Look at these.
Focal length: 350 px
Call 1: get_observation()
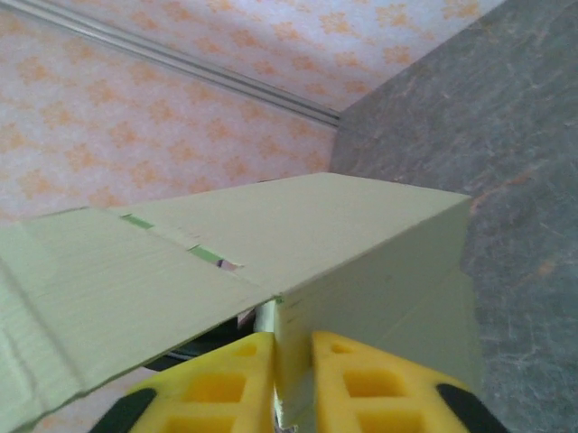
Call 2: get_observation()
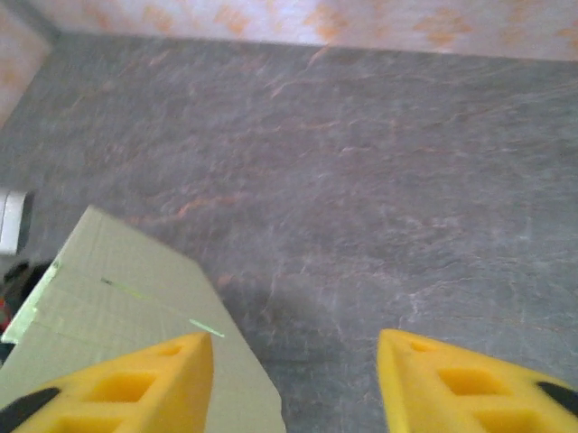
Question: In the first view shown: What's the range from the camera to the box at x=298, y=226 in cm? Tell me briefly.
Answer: Depth: 13 centimetres.

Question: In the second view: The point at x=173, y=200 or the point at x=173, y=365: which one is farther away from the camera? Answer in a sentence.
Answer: The point at x=173, y=200 is further.

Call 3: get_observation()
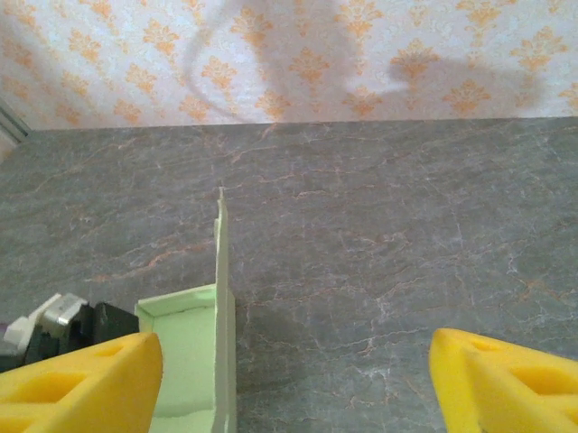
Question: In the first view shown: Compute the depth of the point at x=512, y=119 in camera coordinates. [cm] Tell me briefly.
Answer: 40 centimetres, roughly.

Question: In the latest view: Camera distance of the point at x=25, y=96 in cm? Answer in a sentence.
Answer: Its depth is about 68 centimetres.

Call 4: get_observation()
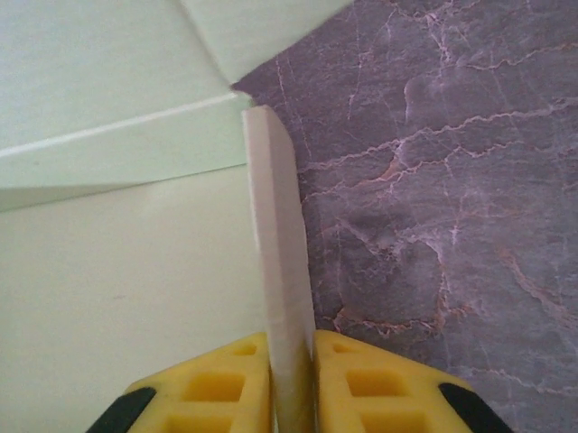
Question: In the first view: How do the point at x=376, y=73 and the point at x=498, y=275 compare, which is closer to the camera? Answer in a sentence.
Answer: That's the point at x=498, y=275.

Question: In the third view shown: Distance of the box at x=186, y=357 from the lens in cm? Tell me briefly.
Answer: Somewhere near 38 centimetres.

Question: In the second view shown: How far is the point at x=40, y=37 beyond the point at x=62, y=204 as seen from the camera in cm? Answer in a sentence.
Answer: It's 16 centimetres farther away.

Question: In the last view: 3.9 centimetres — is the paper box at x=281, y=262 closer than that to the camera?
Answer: no

